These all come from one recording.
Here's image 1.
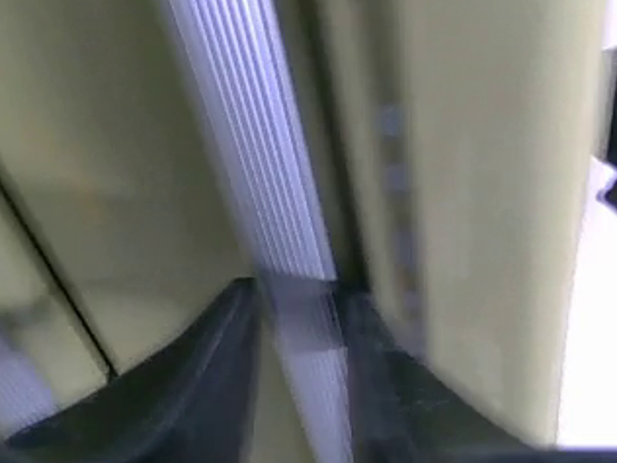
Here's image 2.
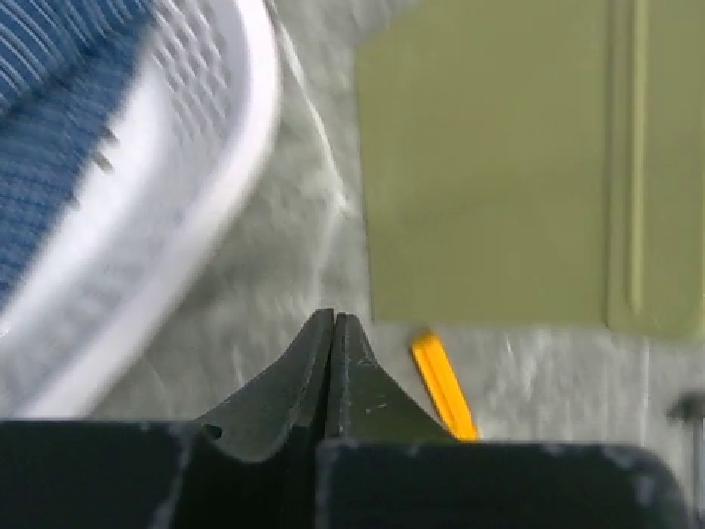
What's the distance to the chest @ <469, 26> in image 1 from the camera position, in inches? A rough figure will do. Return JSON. {"estimate_in": 4}
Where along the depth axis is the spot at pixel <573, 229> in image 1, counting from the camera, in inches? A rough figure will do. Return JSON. {"estimate_in": 5}
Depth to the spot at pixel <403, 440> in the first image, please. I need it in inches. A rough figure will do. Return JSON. {"estimate_in": 3}
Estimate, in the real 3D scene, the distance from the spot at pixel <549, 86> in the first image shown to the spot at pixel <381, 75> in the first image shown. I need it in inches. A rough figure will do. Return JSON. {"estimate_in": 1}
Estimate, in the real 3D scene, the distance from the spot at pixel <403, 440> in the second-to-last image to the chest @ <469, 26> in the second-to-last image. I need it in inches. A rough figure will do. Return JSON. {"estimate_in": 2}
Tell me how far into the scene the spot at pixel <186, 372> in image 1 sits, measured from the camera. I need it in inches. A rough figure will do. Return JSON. {"estimate_in": 4}
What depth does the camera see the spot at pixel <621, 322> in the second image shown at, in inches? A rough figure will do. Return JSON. {"estimate_in": 7}
